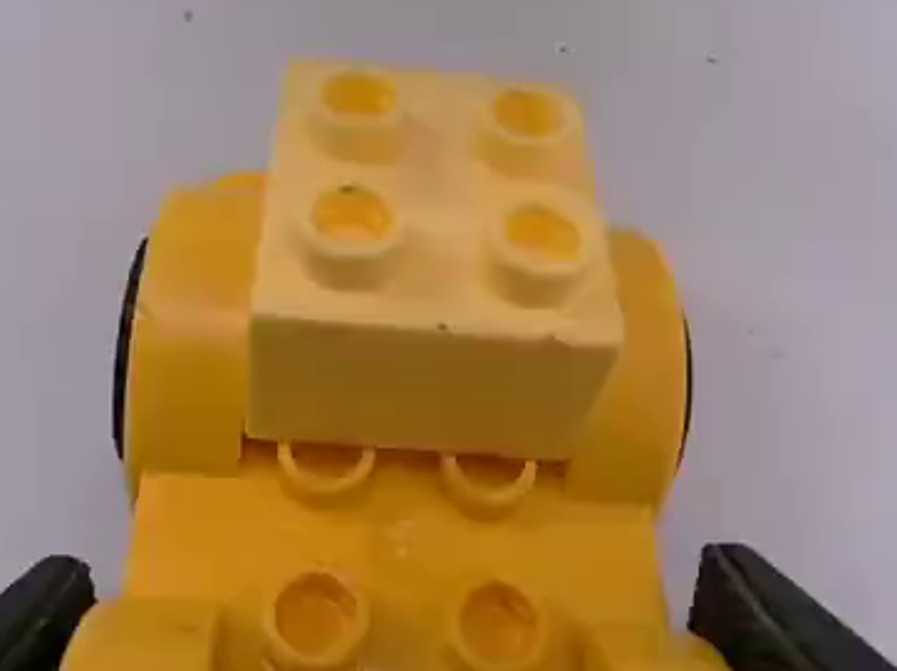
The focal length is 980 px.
Per the wrist feed, pointing the jaws at the yellow block at x=432, y=313 needs a move up.
The left/right displacement of the yellow block at x=432, y=313 relative to the tool tip is 0.002 m to the right.
